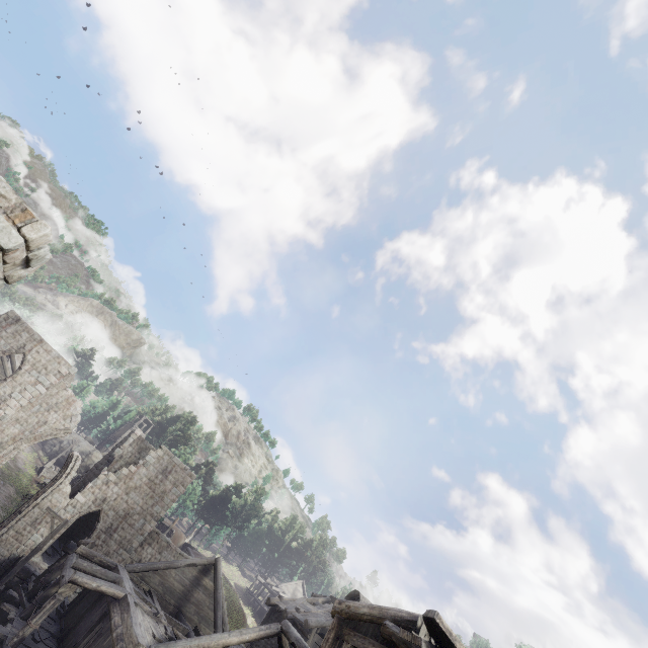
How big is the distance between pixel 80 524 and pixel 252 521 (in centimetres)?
4025

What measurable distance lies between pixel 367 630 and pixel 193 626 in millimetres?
18996

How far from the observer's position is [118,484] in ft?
82.3

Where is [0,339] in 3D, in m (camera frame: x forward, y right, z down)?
(22.64, -22.61, 1.10)

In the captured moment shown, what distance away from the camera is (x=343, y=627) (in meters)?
7.76

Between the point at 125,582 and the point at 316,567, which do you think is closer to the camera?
the point at 125,582

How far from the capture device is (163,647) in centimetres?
1161

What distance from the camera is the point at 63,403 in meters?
24.2

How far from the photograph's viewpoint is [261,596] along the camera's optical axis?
67.4 m

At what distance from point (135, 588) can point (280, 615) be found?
1395cm

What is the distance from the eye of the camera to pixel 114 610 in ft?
45.9

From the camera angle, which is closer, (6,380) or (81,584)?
(81,584)

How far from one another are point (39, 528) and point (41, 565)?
228 centimetres

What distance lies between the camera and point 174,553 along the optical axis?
27.2 metres

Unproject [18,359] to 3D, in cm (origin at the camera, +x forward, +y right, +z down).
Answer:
(4728, -4455, 525)

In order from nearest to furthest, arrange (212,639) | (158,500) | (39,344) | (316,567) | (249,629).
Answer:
1. (212,639)
2. (249,629)
3. (39,344)
4. (158,500)
5. (316,567)

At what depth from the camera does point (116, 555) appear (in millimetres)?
24000

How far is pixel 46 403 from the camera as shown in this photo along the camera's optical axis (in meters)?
23.6

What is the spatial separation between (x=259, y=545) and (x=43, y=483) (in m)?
51.8

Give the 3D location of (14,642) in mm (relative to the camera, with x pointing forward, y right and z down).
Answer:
(12672, -12098, 12454)

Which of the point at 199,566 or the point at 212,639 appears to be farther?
the point at 199,566

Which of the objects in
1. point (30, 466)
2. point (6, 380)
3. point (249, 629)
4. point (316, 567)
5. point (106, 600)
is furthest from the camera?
point (316, 567)

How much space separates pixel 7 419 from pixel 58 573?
11.2 metres
